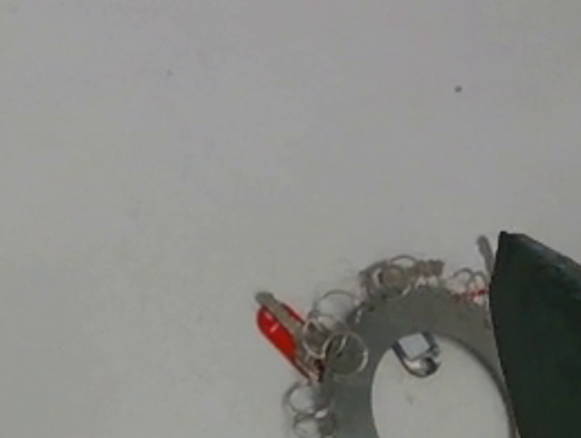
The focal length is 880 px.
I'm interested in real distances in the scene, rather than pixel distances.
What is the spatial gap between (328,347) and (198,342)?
0.069 metres

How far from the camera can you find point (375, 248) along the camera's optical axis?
0.509m

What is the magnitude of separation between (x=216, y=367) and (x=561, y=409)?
12.89 inches

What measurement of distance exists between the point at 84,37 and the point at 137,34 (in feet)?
0.108

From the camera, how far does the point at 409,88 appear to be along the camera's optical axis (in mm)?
579

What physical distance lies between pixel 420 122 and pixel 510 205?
0.250ft

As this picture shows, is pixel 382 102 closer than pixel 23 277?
No

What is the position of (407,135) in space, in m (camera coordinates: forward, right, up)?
(0.559, 0.073, 0.053)

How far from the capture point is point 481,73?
2.010 ft

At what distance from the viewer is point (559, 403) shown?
123 millimetres

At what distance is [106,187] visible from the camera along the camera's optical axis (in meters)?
0.458

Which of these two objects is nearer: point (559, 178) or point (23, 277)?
point (23, 277)

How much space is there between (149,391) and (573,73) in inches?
15.94

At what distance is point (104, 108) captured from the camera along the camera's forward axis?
1.574ft

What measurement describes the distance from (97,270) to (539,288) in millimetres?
334

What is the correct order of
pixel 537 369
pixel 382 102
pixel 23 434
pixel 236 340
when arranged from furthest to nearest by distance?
pixel 382 102, pixel 236 340, pixel 23 434, pixel 537 369

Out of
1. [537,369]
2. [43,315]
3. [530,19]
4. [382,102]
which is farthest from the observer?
[530,19]

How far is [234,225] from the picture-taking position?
18.84 inches

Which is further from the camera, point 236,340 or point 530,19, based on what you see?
point 530,19

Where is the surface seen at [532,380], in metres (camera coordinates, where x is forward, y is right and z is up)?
(0.133, 0.035, -0.023)

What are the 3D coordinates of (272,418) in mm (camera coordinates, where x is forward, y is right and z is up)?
(437, -10, -96)

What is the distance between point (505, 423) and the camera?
1.601ft

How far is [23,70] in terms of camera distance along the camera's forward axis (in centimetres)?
47.1
